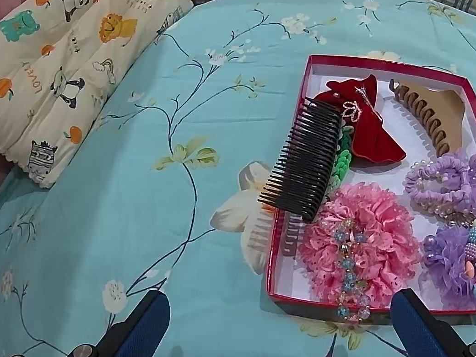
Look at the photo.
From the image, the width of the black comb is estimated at 4.8 cm.
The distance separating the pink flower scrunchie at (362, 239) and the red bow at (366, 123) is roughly 12.9 cm.
